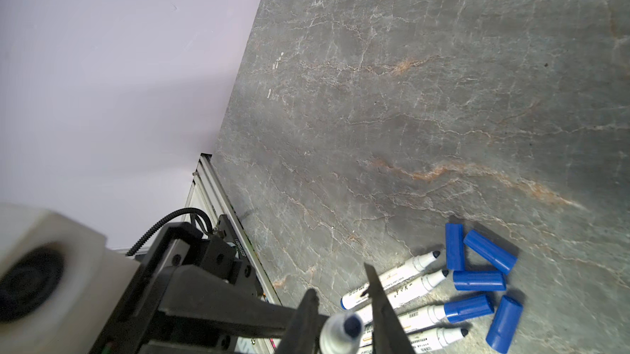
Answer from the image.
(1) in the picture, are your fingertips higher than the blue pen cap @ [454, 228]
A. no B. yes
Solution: A
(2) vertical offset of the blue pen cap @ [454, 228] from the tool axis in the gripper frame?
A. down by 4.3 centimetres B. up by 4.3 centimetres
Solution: A
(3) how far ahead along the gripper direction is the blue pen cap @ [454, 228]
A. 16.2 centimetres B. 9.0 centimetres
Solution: B
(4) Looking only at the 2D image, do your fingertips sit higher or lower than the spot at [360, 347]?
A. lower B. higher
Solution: B
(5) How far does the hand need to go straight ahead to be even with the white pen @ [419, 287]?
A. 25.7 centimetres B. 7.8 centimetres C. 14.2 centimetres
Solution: B
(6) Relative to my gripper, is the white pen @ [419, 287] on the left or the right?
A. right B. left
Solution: A
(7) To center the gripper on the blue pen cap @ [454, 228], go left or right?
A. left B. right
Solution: B
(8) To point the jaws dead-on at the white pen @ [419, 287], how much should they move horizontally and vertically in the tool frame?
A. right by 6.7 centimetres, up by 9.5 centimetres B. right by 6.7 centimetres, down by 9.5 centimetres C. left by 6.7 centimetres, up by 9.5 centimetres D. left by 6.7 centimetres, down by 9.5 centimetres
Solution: B
